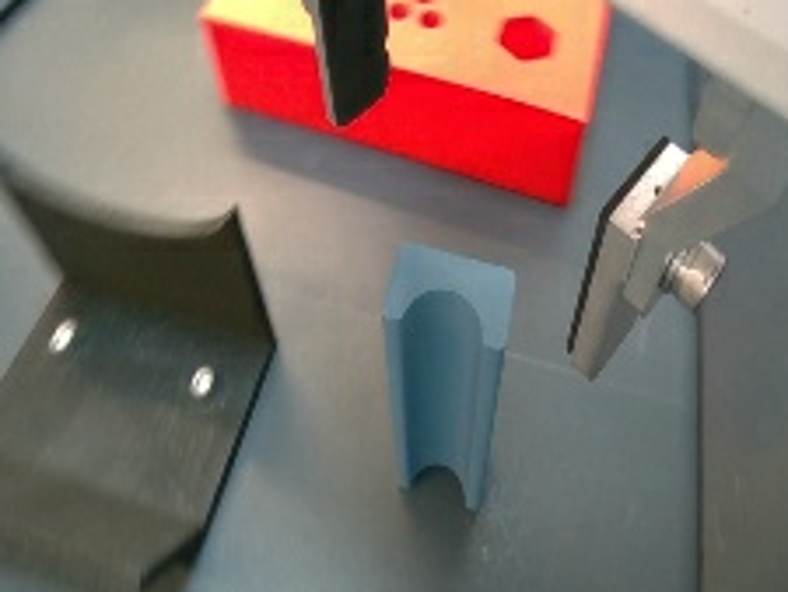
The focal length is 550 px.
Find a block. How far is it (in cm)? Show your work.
Location: (446, 320)
Endpoints: (389, 369), (500, 386)
Span in the image = √((500 - 389)² + (386 - 369)²) = 112 px
True span ≈ 3.7 cm
Depth = focal length · true span / span in the image = 550 · 3.7 / 112 = 18.2 cm
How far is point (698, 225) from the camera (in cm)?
9.7
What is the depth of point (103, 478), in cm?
23.7
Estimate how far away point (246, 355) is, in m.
0.266
